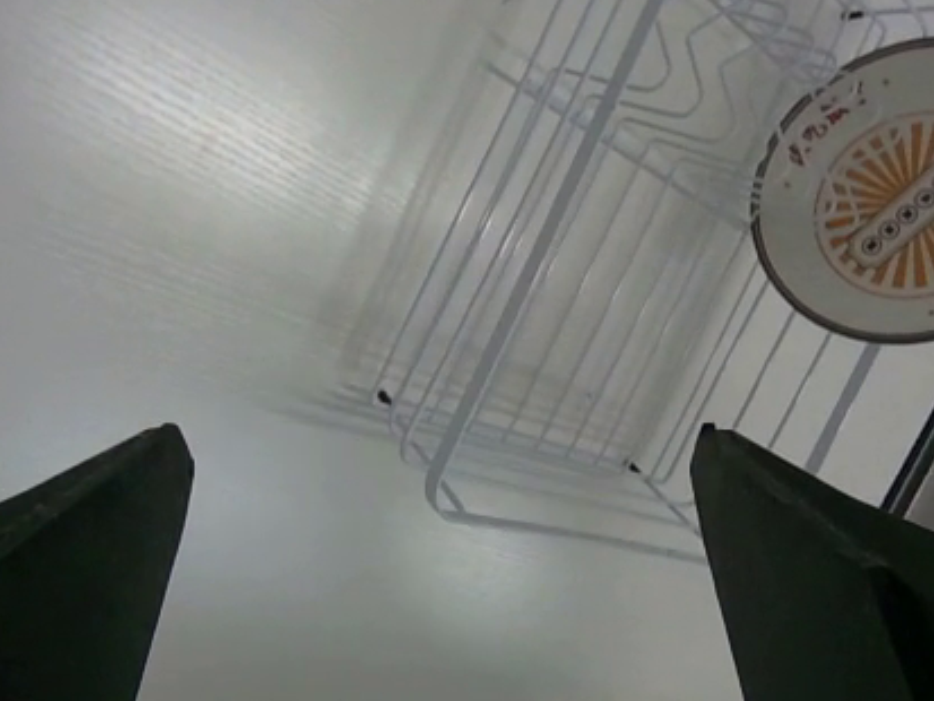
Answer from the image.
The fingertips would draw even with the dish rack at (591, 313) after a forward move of 30.3 centimeters.
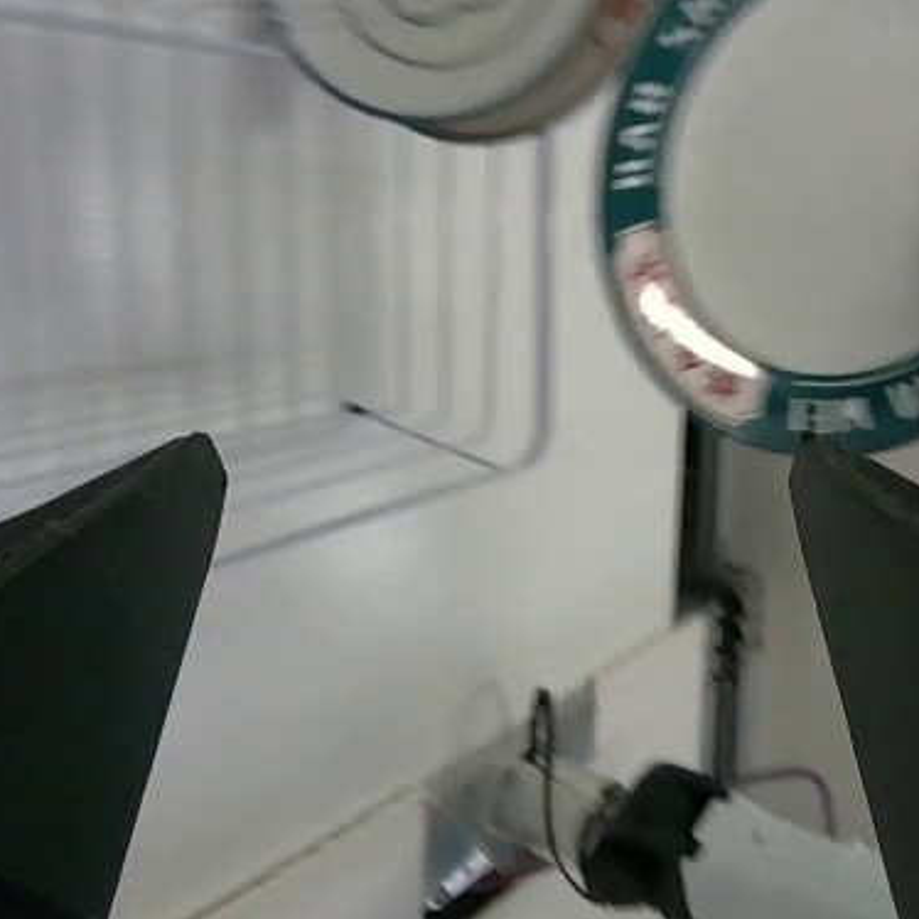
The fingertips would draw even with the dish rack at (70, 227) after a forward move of 22.1 centimeters.
